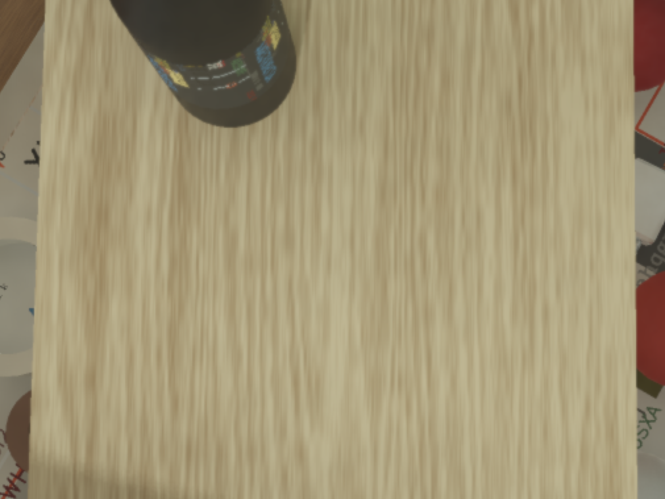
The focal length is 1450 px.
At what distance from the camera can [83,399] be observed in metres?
0.652

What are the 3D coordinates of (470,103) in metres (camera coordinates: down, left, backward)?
(-0.067, -0.063, -0.659)

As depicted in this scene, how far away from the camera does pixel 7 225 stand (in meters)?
0.959

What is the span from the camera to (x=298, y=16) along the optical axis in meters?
0.668

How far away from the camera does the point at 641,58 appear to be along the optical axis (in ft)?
2.998

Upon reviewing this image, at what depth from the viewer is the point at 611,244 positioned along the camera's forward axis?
0.648 meters

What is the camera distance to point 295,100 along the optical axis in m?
0.663

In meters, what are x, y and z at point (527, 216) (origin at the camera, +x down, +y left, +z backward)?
(-0.015, -0.088, -0.652)

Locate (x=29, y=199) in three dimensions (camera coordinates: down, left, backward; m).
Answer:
(-0.034, 0.204, -0.985)

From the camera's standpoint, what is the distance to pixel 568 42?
0.660 m

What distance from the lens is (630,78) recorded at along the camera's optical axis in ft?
2.155

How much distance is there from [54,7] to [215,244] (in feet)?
0.439

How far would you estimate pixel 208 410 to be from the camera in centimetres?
64.9
